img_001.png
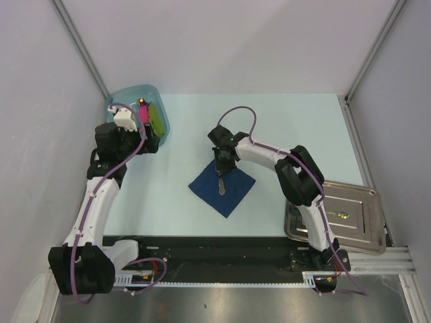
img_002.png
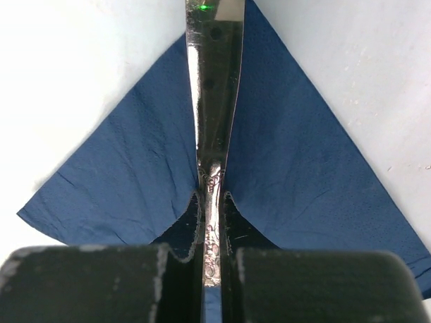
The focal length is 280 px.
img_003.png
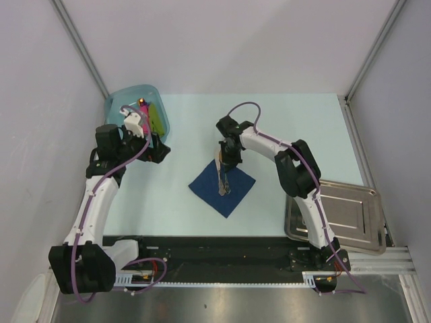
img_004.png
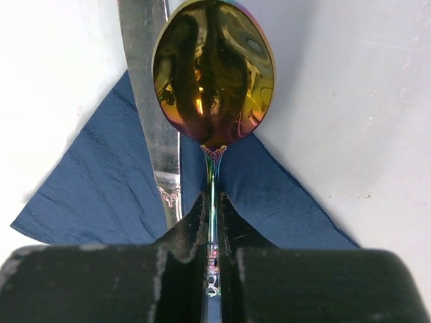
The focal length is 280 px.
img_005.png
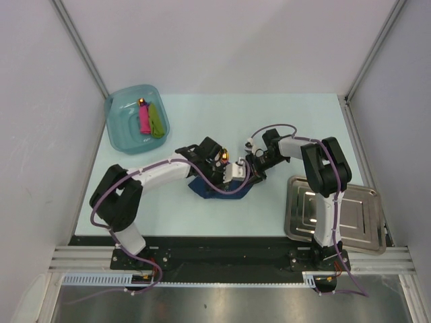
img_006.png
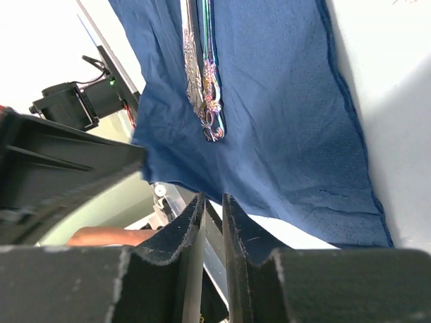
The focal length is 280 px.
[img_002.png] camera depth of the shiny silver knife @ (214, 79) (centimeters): 11
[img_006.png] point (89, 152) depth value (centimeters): 19
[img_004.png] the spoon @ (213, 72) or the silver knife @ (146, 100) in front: spoon
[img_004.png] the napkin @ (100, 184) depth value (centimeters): 17
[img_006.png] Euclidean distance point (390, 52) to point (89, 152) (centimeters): 18
